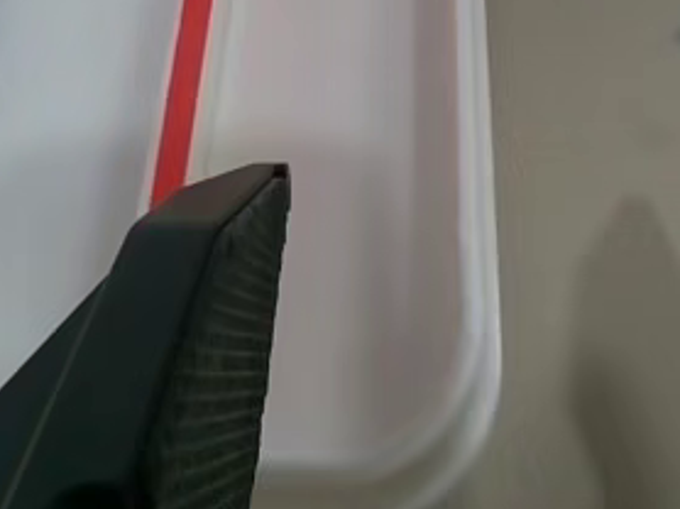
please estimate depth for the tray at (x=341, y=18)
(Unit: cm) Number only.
14.4
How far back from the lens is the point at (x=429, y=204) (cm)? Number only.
12.4
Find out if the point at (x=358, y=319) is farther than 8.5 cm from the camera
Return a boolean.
True
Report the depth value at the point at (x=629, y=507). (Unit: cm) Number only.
10.3
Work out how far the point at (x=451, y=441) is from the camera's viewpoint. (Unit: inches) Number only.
3.9
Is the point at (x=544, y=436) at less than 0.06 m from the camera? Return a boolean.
False
